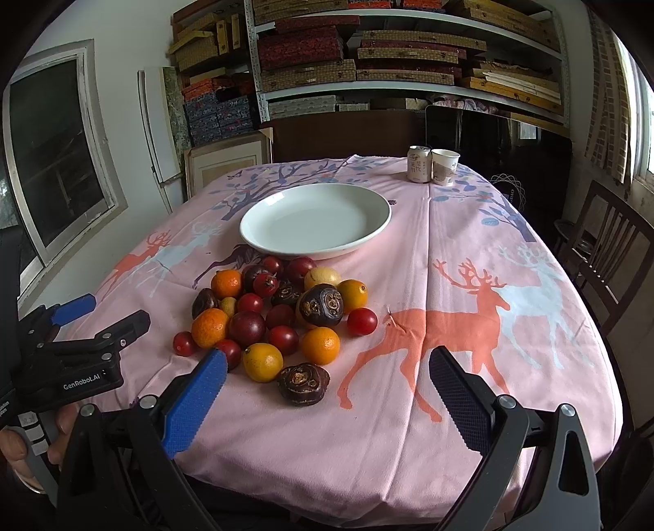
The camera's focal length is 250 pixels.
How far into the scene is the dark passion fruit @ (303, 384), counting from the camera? 19.4 cm
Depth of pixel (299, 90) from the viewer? 110.7 cm
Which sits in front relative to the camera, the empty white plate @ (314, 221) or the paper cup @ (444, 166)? the empty white plate
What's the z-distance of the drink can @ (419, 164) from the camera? 55.0 cm
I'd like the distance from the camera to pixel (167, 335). 27.1 cm
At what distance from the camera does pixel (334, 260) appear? 36.0 cm
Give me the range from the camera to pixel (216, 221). 51.0 cm
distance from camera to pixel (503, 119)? 87.6 cm
